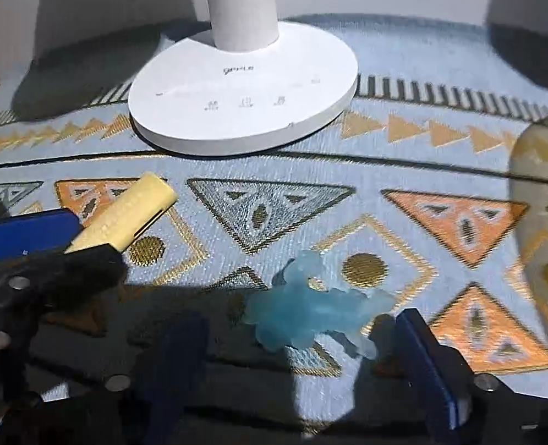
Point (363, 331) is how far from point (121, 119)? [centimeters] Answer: 21.0
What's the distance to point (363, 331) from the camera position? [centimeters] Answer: 12.3
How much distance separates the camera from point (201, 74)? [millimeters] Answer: 209
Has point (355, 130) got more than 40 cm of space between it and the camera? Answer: No.
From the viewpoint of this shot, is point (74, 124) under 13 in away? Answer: Yes.
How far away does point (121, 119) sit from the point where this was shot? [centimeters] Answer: 21.9
